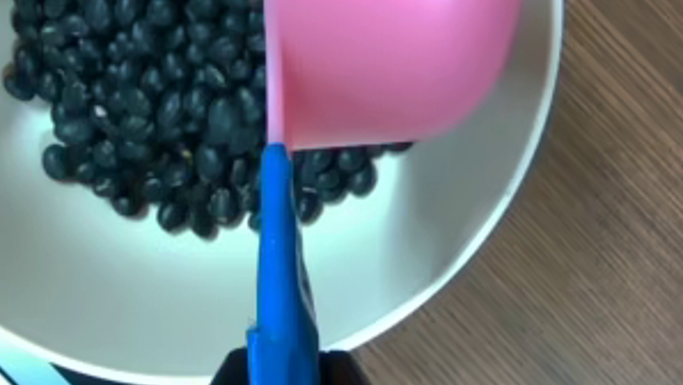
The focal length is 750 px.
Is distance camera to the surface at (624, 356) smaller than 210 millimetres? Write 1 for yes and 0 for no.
0
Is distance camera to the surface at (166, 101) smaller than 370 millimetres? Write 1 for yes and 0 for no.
1
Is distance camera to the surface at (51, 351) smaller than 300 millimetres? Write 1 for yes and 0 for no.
1
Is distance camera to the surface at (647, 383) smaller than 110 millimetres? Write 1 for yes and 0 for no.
0
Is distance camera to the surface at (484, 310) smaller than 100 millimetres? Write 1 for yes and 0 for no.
0
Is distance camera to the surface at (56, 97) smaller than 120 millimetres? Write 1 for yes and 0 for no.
0
